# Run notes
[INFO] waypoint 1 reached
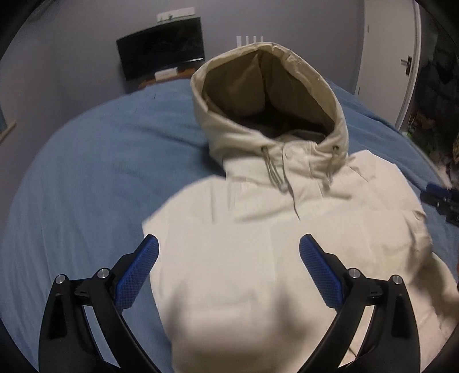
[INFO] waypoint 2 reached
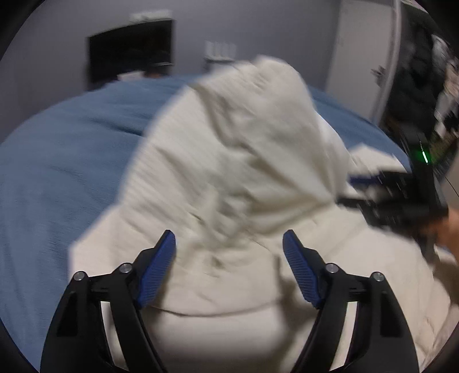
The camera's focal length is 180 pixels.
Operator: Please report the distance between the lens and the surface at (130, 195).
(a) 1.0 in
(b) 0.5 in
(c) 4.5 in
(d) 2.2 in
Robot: (c) 4.5 in
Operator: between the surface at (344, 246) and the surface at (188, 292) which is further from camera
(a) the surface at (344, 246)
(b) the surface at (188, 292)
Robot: (a) the surface at (344, 246)
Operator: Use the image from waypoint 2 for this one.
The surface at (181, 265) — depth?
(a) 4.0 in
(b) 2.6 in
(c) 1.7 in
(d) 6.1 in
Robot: (a) 4.0 in
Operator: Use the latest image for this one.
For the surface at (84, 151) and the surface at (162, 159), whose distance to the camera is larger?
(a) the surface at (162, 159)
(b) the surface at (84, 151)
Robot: (b) the surface at (84, 151)
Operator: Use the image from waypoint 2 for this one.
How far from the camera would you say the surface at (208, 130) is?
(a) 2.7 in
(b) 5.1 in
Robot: (b) 5.1 in
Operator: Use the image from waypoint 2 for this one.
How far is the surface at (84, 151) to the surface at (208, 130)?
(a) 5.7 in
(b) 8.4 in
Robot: (b) 8.4 in
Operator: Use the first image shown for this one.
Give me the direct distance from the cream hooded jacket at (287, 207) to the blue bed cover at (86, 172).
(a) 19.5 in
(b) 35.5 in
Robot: (a) 19.5 in
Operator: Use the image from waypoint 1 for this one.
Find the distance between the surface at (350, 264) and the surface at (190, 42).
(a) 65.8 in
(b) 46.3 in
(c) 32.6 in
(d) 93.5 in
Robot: (a) 65.8 in
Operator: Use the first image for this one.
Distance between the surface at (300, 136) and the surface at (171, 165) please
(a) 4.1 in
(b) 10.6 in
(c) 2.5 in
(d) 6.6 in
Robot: (b) 10.6 in
